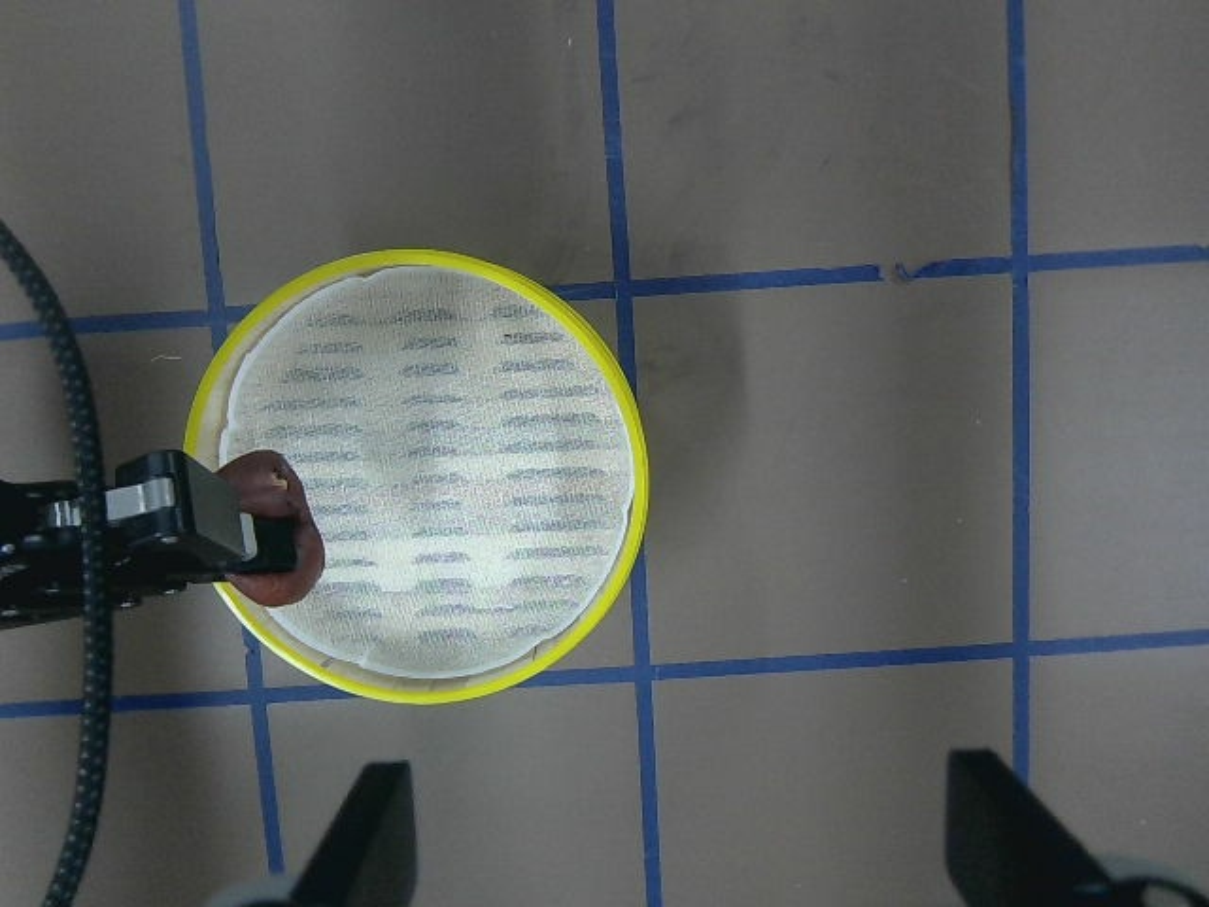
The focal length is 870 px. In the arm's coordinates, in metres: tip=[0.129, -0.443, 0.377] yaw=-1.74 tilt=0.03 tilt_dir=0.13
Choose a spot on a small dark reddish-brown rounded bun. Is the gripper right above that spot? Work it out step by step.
Small dark reddish-brown rounded bun: pixel (267, 482)
Going straight down, the gripper lands at: (640, 536)
Offset right in the picture: about -0.153 m
Offset up in the picture: about 0.037 m
Picture right, in the arm's axes = (cos(yaw), sin(yaw)) = (cos(-1.74), sin(-1.74)) = (-0.168, -0.986)
Picture up, in the arm's axes = (-sin(yaw), cos(yaw)) = (0.986, -0.168)
Move = offset right * picture right + offset up * picture up = -0.153 * (-0.168, -0.986) + 0.037 * (0.986, -0.168) = (0.062, 0.145) m
Target = tip + move = (0.129, -0.443) + (0.062, 0.145) = (0.191, -0.298) m
Length of the move = sqrt(0.062^2 + 0.145^2) = 0.158 m
Lined up (within 0.02 m)? 0.158 >= 0.02, so no
